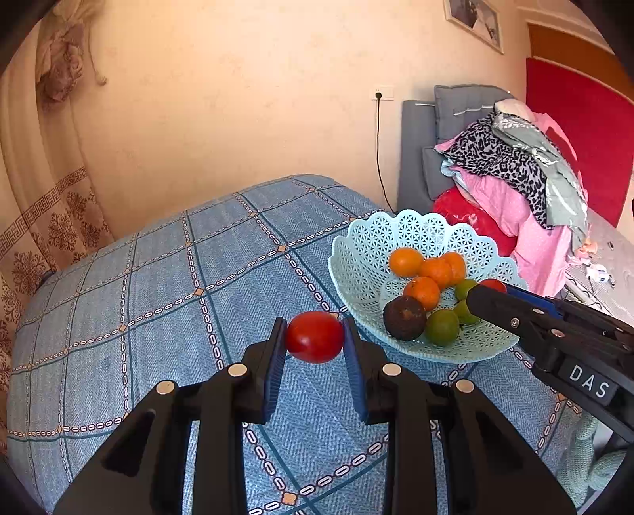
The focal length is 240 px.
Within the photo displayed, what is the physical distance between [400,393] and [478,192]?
1.338m

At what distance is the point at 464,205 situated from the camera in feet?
3.739

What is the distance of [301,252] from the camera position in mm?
327

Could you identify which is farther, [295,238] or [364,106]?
[364,106]

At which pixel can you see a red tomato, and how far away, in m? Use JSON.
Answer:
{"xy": [314, 336], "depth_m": 0.106}

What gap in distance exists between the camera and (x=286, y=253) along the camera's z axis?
0.326 metres

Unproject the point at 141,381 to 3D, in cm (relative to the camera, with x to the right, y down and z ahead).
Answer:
(-18.6, 12.8, 18.9)

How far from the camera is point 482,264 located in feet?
0.817

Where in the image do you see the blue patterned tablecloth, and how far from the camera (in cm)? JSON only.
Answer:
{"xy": [159, 317], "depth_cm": 25.9}

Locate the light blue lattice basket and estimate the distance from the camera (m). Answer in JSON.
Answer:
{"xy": [357, 269], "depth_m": 0.263}

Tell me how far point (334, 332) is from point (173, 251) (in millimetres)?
360

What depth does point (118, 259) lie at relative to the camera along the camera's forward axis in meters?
0.357

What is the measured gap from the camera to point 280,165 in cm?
112.4

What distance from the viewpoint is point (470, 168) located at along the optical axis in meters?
1.050

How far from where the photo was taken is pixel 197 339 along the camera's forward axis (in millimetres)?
235

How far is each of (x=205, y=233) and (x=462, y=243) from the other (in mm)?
403

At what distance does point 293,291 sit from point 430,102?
1.550 meters

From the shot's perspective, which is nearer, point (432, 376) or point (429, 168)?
point (432, 376)

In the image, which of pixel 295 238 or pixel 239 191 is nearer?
pixel 295 238

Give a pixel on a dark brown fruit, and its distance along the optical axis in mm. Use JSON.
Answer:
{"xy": [404, 317], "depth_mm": 196}

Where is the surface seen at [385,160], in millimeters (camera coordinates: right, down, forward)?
(436, -627, 1375)
